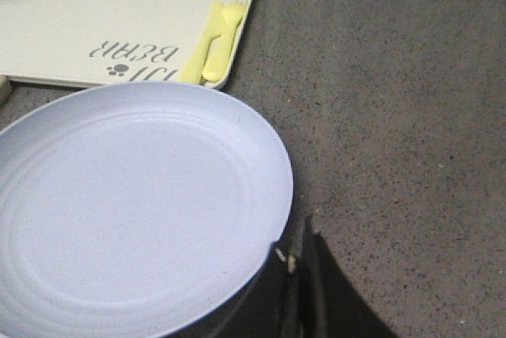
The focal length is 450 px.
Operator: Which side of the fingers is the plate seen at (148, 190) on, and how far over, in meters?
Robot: Should be 0.111 m to the left.
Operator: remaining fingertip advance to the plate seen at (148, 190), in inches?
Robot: Around 8.2 in forward.
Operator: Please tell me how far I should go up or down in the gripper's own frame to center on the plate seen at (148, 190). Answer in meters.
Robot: The gripper should go 0.076 m down.
